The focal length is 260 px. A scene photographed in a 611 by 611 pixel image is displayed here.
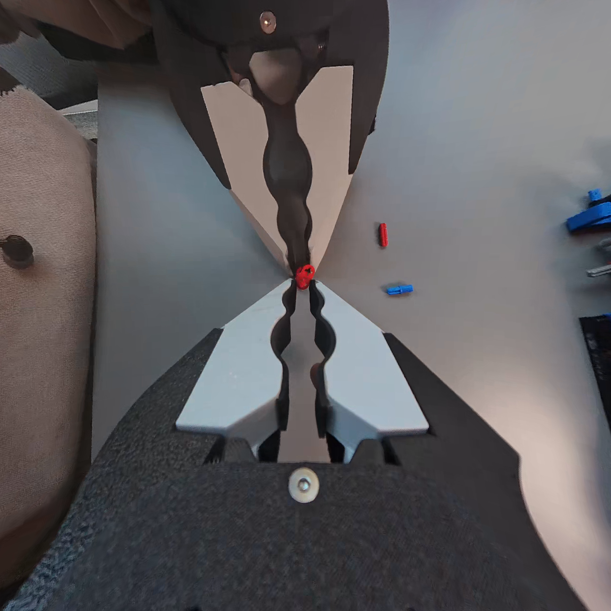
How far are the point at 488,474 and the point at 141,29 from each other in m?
0.307

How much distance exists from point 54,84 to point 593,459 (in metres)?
0.547

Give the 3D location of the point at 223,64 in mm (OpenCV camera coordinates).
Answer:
(-33, -97, 104)

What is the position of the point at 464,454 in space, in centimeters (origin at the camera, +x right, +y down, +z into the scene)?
(3.6, 3.4, 5.8)

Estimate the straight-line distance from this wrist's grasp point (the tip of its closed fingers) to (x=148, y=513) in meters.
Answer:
0.122

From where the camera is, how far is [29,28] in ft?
0.628

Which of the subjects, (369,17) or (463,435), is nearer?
(463,435)

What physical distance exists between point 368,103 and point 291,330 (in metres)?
0.126

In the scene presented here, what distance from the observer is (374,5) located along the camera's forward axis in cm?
9.5

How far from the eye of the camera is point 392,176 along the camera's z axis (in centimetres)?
18.1

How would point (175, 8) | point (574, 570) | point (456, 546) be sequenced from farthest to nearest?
point (574, 570) > point (175, 8) > point (456, 546)

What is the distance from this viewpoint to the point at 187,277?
180 mm

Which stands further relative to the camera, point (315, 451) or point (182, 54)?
point (315, 451)

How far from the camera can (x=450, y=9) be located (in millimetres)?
192

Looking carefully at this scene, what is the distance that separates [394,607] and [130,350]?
0.193 m

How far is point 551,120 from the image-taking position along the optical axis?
0.179 metres

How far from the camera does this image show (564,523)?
15.0 centimetres

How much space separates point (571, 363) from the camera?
161 millimetres

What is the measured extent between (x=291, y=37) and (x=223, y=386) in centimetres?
13.0

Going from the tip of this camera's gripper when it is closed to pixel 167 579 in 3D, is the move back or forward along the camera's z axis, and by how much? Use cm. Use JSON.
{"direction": "back", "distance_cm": 11.4}

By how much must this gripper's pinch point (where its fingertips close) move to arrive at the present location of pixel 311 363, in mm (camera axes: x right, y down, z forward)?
(4, 53, 16)

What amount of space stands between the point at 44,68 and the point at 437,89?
14.86 inches

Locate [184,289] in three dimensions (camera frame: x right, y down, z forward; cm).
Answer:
(-8.4, -1.1, 17.9)

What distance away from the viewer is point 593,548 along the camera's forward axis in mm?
148

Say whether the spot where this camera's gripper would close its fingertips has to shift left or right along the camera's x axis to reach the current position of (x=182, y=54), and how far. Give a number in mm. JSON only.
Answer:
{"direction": "left", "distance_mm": 49}

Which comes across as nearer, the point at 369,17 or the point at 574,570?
the point at 369,17

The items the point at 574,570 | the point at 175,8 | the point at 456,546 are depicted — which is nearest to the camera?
the point at 456,546
